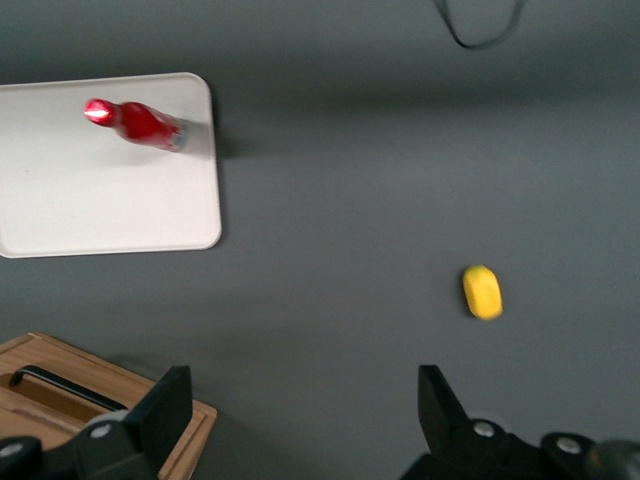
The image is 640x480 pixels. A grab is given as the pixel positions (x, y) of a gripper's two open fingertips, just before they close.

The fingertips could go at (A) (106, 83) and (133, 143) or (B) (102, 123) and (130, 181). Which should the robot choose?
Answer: A

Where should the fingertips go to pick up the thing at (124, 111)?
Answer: [[115, 148], [127, 88]]

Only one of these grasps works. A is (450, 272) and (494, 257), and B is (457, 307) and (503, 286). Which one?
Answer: B

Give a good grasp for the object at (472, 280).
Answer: [[450, 292], [508, 286]]

